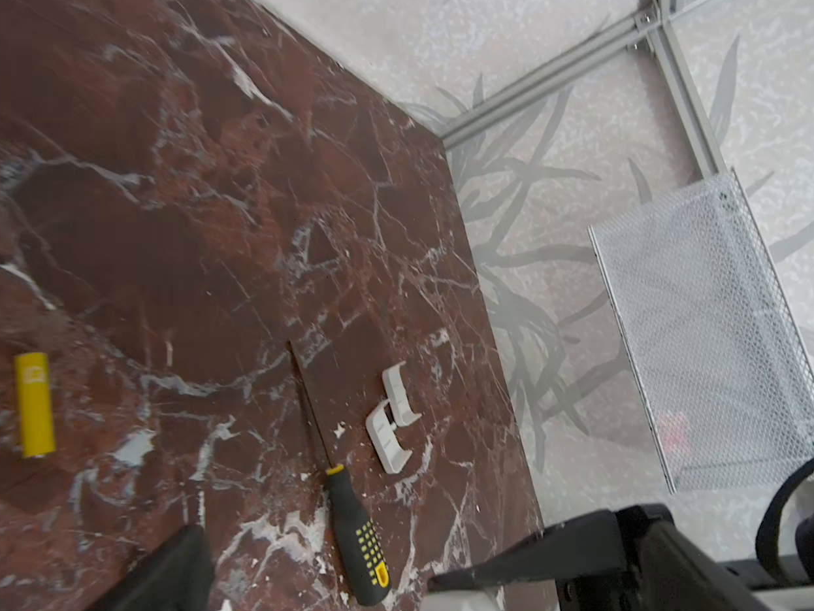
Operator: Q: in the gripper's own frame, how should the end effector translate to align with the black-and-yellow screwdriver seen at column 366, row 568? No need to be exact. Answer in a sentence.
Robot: The sideways and vertical offset from the gripper's axis to the black-and-yellow screwdriver seen at column 366, row 568 is 4 cm left and 21 cm down.
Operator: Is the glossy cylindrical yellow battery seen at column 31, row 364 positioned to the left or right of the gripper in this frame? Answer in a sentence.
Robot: In the photo, the glossy cylindrical yellow battery seen at column 31, row 364 is found to the left of the gripper.
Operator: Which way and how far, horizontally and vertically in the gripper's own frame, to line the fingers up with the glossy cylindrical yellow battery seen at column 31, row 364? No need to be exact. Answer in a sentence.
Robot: Aligning the claw with the glossy cylindrical yellow battery seen at column 31, row 364 in the gripper frame takes 18 cm left and 3 cm down.
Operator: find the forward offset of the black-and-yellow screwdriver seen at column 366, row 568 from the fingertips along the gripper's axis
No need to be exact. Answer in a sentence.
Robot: The approach depth from the fingertips to the black-and-yellow screwdriver seen at column 366, row 568 is about 14 cm.
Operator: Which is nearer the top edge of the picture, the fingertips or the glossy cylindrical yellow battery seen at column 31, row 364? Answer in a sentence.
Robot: The glossy cylindrical yellow battery seen at column 31, row 364 is nearer the top of the picture than the fingertips.
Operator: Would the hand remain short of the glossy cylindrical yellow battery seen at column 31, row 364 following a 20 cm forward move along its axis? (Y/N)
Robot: N
